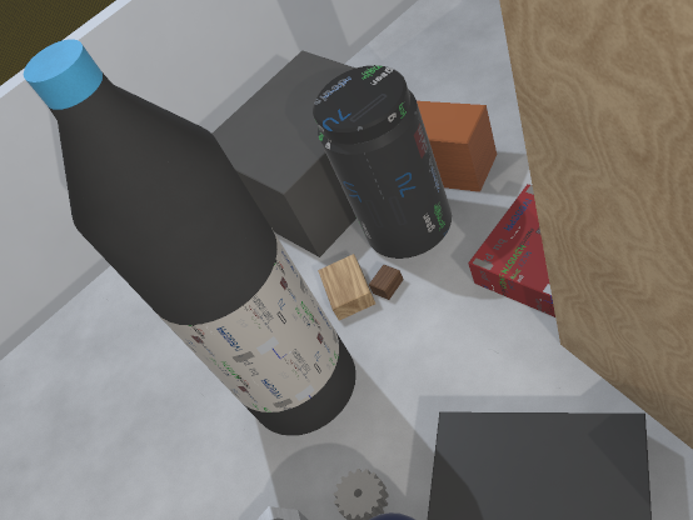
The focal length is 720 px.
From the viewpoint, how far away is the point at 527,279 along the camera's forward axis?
0.526 meters

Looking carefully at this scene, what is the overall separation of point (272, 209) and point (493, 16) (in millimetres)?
346

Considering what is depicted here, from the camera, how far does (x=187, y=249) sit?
0.385 meters

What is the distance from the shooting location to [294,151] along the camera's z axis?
2.018 feet

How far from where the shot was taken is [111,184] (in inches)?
14.24

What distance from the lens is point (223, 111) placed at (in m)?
0.868

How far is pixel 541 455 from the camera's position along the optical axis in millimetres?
438

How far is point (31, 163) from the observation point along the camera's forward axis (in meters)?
0.747

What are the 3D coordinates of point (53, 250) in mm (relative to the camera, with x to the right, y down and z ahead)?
(-315, -9, 802)

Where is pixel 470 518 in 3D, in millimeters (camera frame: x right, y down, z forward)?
(76, 157, 429)

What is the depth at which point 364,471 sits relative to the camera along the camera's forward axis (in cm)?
48.9

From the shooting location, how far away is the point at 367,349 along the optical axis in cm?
57.0

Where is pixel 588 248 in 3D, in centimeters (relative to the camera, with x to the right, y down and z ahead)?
(13.1, -0.6, 38.5)

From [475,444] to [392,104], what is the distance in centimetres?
23.9
